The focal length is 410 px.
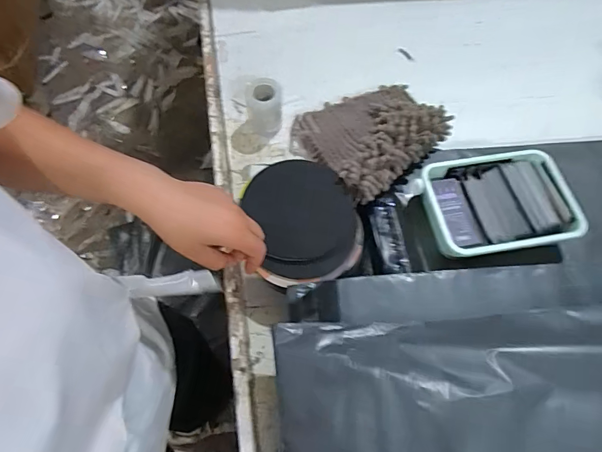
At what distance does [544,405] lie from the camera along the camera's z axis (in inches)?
13.71

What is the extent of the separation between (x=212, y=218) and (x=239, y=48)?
41.3 cm

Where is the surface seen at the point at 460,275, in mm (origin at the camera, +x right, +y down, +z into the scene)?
(177, 54, 450)

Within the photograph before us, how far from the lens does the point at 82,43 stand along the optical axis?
5.432 ft

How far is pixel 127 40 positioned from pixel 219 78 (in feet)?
4.37

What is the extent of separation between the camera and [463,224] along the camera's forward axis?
491 mm

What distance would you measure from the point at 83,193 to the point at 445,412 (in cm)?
37.3

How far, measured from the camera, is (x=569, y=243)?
1.585 ft

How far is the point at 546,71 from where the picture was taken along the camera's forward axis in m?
0.66

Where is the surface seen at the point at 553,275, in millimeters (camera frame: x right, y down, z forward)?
(279, 54, 450)

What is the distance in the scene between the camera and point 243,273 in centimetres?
50.7

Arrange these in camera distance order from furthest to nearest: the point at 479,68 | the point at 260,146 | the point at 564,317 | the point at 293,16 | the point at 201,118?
the point at 201,118, the point at 293,16, the point at 479,68, the point at 260,146, the point at 564,317

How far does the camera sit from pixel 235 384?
451 mm

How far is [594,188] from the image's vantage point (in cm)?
56.1

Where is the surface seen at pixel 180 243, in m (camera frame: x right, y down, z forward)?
(-0.114, 0.016, 0.388)

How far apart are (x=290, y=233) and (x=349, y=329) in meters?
0.12

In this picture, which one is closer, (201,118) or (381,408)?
(381,408)

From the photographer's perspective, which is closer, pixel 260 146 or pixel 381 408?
pixel 381 408

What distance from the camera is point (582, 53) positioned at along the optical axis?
69.6 cm

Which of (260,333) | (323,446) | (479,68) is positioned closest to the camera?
(323,446)

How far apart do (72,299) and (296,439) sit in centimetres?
22.1

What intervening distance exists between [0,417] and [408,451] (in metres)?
0.29
